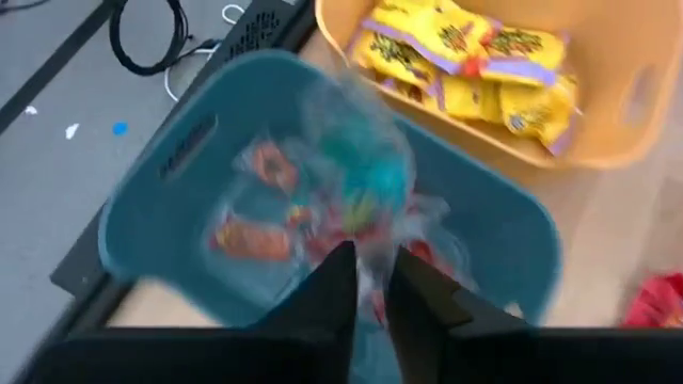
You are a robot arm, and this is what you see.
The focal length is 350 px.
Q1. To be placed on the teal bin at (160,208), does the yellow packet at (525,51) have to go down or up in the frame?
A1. Down.

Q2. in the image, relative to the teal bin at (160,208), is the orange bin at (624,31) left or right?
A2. Right.

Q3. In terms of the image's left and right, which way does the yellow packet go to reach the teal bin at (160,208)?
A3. Left.

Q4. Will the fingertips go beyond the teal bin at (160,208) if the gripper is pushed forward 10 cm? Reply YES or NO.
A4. YES.

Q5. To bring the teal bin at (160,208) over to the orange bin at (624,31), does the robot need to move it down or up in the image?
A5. Up.

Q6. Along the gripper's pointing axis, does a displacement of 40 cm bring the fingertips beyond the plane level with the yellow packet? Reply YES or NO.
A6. YES.

